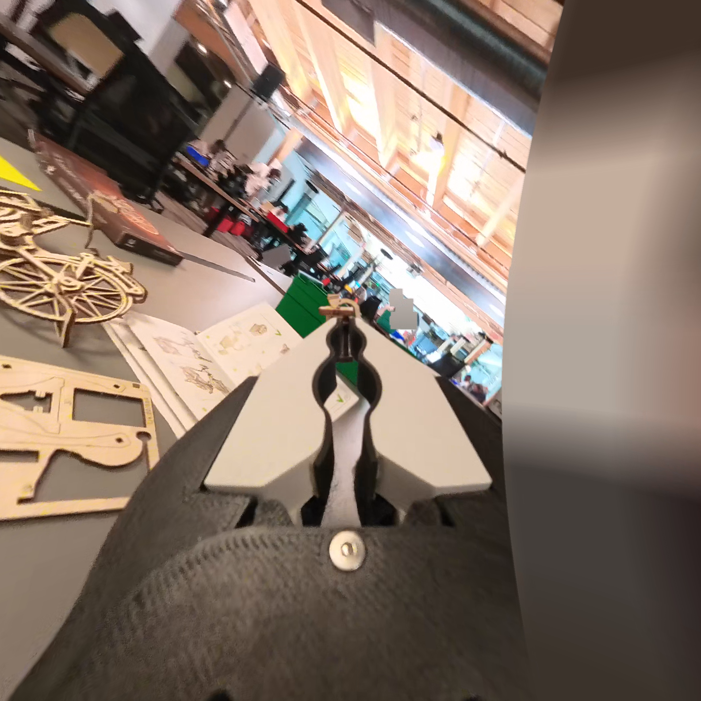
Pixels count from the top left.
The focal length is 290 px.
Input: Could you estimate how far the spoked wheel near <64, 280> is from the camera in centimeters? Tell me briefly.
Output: Roughly 19.6 cm from the viewpoint.
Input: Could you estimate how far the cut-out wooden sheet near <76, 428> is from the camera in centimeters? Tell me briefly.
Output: Roughly 15.0 cm from the viewpoint.
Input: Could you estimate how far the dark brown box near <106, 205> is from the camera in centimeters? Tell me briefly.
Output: Roughly 37.4 cm from the viewpoint.
